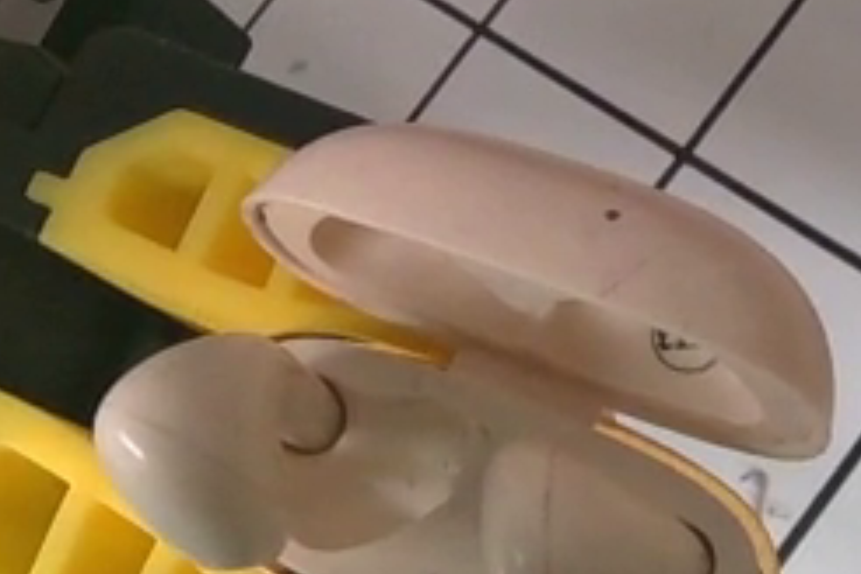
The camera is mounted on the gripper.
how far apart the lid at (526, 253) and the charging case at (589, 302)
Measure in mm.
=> approximately 6mm
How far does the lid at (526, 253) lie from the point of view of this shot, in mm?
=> approximately 108mm
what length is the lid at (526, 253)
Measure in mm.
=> approximately 49mm
